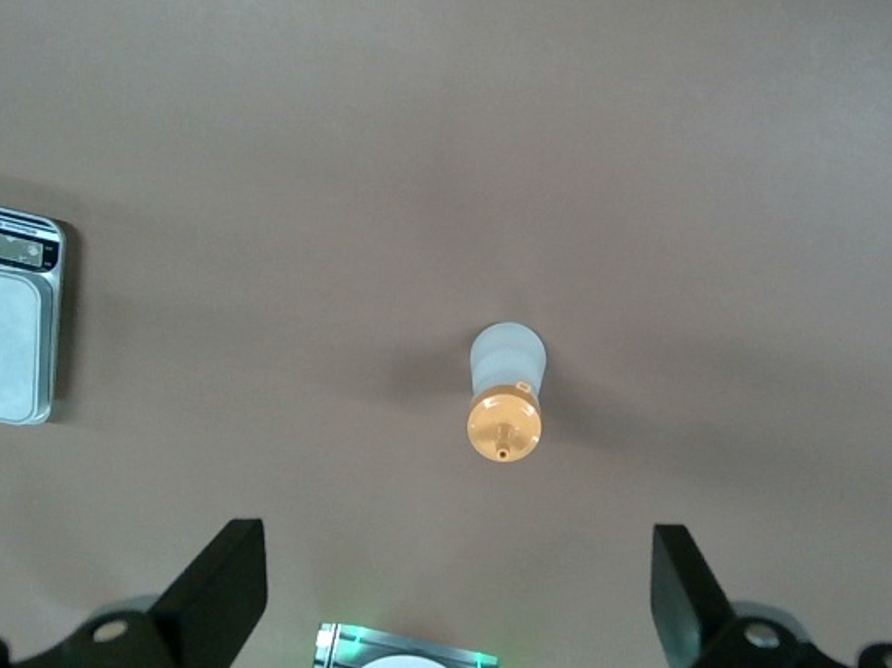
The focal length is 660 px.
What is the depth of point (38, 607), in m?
0.702
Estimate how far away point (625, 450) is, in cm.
64.8
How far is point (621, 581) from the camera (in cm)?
68.6
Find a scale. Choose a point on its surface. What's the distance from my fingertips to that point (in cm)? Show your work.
Where the fingertips would meet: pixel (463, 537), depth ~ 16.4 cm
Scale: pixel (9, 251), depth ~ 58.5 cm
Forward = object depth - fingertip depth = 58.5 - 16.4 = 42.1 cm
Right of the fingertips ~ -43.5 cm
Down from the fingertips ~ -10.1 cm
Distance = sqrt(forward**2 + right**2 + down**2) = sqrt(42.1**2 + (-43.5)**2 + (-10.1)**2) = 61.4 cm
